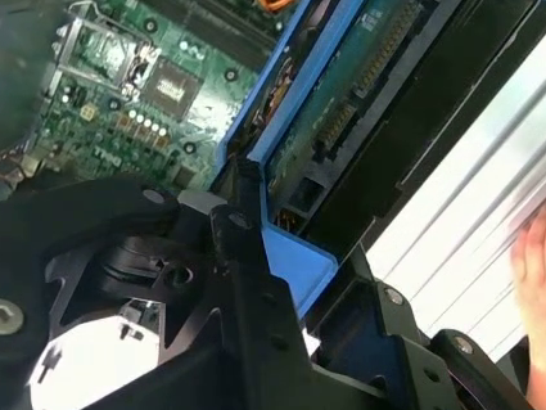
> Distance of the disk at [374, 76] from the lens? Measure in cm. Digits only.
11.7
> Would you say point [252, 0] or point [395, 76] is farther from the camera?
point [252, 0]
> depth from camera for point [532, 351]
Measure in cm. Digits only.
53.9
> What is the distance between the camera and point [270, 3]? Measure in cm. Digits only.
38.0
> Could you estimate how far point [425, 49] is from the camera? Measure in cm. Digits only.
11.3
